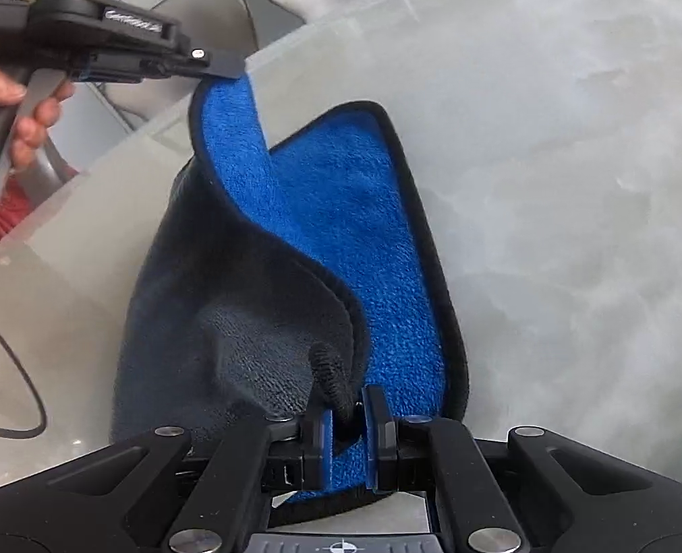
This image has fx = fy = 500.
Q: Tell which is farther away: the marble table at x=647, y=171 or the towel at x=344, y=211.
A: towel
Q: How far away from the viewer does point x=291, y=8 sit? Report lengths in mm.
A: 1065
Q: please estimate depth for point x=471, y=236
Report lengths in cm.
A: 23.6
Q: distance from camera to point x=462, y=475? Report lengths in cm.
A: 7.4
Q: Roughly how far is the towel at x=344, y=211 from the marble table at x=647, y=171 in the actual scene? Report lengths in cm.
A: 17.0
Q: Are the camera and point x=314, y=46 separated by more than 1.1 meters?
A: no
